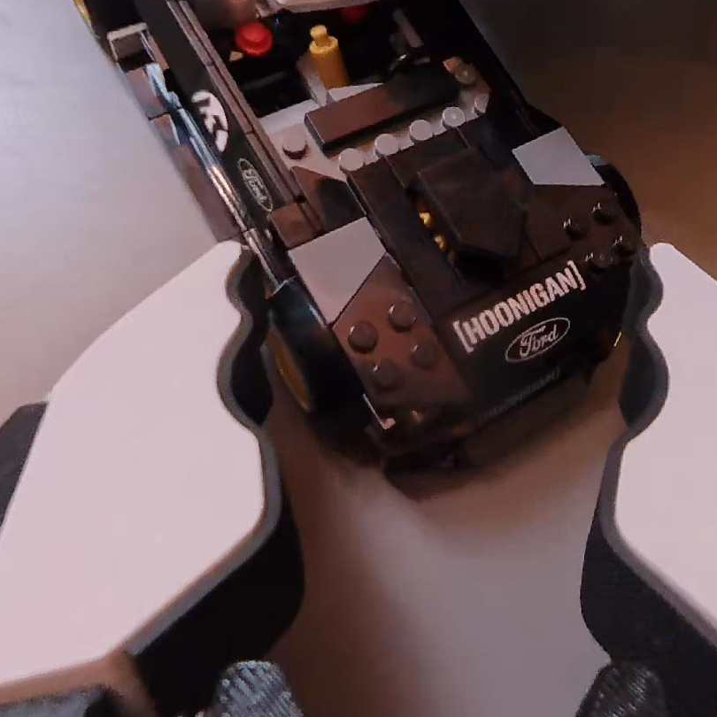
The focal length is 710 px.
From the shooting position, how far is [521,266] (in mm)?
130

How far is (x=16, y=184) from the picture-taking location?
156 millimetres

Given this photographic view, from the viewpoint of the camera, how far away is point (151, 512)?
0.258 feet

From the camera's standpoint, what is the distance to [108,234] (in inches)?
6.12

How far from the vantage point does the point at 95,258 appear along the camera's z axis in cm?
15.4

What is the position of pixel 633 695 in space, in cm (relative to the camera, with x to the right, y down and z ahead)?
(2.3, 2.7, 5.8)

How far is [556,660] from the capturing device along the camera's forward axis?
0.468 feet

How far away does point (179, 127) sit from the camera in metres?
0.15

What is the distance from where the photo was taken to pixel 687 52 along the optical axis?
0.19 meters

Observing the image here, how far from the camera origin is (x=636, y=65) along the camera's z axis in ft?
0.60
